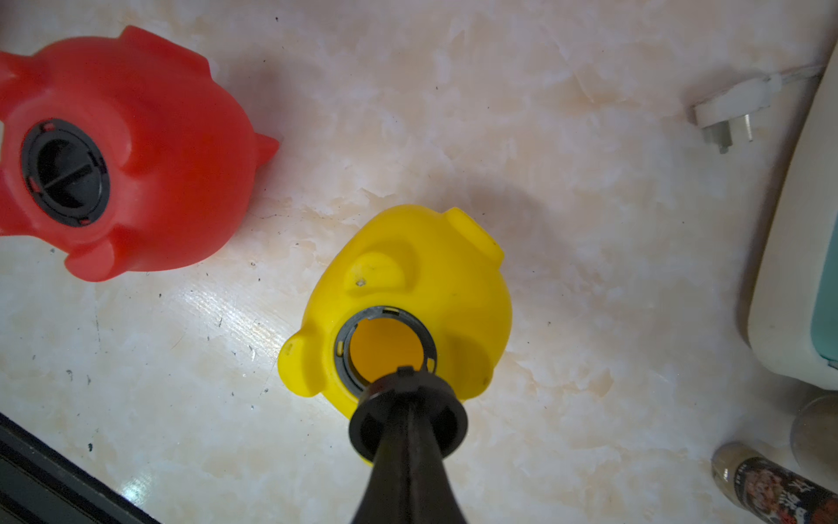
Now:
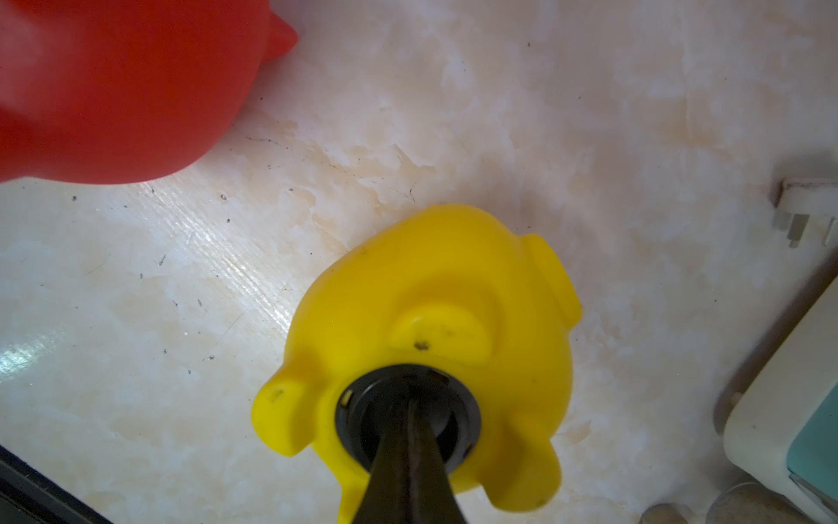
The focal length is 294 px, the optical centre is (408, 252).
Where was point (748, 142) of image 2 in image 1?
[647, 87]
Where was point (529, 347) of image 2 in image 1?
[444, 272]
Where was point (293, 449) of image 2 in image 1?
[310, 393]
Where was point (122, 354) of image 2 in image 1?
[203, 404]
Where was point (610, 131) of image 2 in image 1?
[523, 121]
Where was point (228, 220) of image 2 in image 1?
[259, 279]
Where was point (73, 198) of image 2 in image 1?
[159, 295]
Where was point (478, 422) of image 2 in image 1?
[427, 336]
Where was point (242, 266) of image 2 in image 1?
[275, 310]
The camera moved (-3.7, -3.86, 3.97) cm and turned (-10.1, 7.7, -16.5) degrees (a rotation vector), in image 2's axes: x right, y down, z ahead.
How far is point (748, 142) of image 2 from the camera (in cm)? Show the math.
Same point in image 1: (647, 87)
Lens distortion: small, but non-square pixels can throw off triangulation
Depth by eye ≈ 19.2 cm
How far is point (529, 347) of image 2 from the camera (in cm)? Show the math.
Same point in image 1: (444, 272)
Lens distortion: small
With the camera's turn undone = (444, 272) rotated by (10.1, -7.7, 16.5) degrees = (405, 224)
Disparity in x = 405 - 529 = -124 px
Pixels from centre = 405 - 408 = -3 px
Depth = (focal length × move right - pixels from centre × move ahead) / disparity = (294 × (-3.7) - (-3) × 3.97) / (-124) = (-1087.8 - (-11.91)) / (-124) = -1075.89 / (-124) = 8.7 cm
